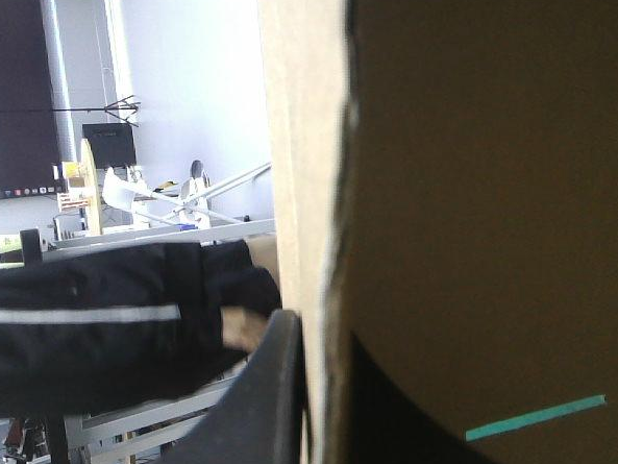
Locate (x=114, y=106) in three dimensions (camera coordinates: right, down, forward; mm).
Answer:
(-1628, -1048, 4277)

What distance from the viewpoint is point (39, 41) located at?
3988 millimetres

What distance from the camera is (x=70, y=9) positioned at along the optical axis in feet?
13.58

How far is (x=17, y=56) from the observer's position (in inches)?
153.73

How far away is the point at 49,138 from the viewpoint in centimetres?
405.2

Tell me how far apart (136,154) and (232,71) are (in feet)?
6.45

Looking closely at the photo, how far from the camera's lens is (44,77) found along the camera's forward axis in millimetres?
4016

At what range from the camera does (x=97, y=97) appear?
4.26m

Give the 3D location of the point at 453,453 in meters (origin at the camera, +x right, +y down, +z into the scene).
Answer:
(0.018, 0.027, 0.065)

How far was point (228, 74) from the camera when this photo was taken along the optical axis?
8.850 ft

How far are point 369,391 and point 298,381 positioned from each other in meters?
0.01

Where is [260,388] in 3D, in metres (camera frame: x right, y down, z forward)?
(-0.008, 0.025, 0.084)

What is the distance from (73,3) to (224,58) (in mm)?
2269

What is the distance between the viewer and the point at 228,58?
2.67 metres

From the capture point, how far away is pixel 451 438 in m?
0.07

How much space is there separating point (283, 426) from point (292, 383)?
0.01 metres
